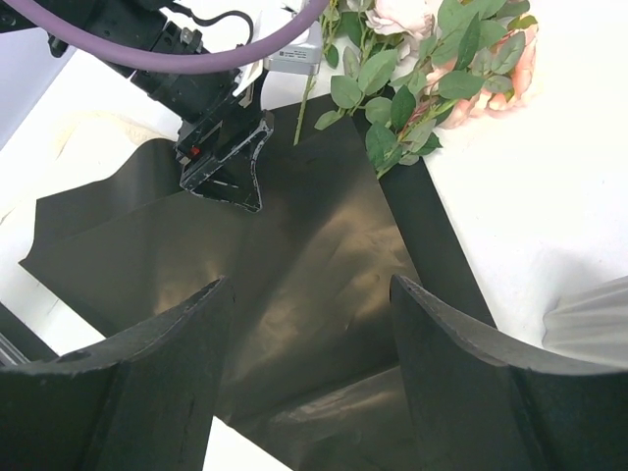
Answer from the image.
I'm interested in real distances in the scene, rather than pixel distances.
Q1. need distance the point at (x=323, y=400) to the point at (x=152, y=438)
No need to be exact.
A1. 12 inches

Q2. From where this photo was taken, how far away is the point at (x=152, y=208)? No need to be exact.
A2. 18 inches

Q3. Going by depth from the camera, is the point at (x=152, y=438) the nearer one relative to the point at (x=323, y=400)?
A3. Yes

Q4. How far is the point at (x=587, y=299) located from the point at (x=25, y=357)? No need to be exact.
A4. 23 inches

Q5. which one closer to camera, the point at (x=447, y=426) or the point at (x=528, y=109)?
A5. The point at (x=447, y=426)

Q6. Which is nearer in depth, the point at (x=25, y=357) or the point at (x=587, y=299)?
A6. The point at (x=587, y=299)

